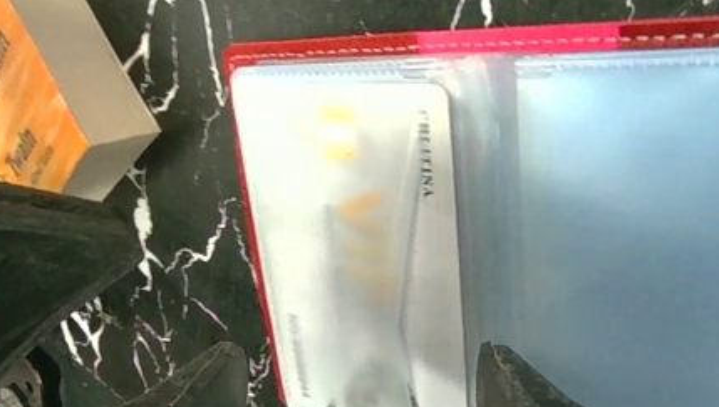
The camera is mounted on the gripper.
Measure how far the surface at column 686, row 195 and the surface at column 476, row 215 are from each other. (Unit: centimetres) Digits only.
4
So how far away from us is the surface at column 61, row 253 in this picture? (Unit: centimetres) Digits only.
18
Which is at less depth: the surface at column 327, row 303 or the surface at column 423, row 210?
surface at column 423, row 210
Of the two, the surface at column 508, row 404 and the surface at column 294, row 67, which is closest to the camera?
surface at column 508, row 404
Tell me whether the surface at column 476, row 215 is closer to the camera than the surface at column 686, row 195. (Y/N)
N
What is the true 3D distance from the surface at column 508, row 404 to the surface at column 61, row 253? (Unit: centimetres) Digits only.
12
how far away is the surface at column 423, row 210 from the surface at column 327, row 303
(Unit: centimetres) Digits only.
4
